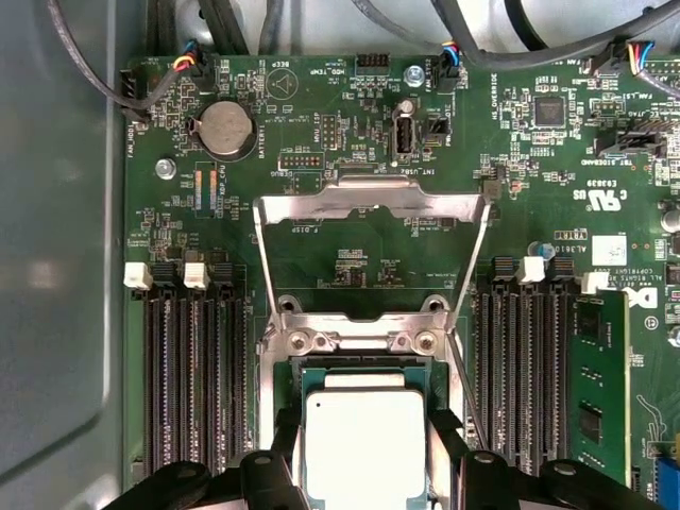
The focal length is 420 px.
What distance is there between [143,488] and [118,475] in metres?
0.080

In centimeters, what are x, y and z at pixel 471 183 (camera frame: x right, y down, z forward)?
(5.0, -2.9, 16.0)

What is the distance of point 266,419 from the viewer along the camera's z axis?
15.7 cm

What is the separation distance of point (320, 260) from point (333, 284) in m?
0.010

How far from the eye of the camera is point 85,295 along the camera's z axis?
0.463 ft

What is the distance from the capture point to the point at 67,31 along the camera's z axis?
0.401ft

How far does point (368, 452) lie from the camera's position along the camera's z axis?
145 millimetres

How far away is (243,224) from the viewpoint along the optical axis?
16.0 centimetres

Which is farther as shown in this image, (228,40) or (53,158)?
(228,40)

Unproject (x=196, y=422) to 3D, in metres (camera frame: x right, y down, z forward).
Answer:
(-0.054, 0.061, 0.157)

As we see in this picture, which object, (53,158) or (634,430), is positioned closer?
(53,158)

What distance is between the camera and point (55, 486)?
0.125m

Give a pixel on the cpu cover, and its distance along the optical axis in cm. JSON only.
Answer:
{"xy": [373, 201], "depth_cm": 15.1}

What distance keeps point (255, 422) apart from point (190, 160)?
102mm

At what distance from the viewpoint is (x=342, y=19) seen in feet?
0.578

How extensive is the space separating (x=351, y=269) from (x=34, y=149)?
0.347ft

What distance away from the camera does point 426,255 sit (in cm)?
15.9
